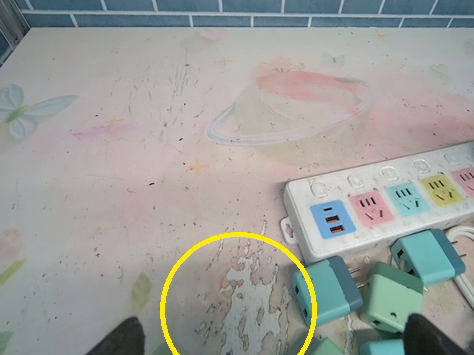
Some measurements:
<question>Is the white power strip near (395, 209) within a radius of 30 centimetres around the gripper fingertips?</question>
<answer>Yes.</answer>
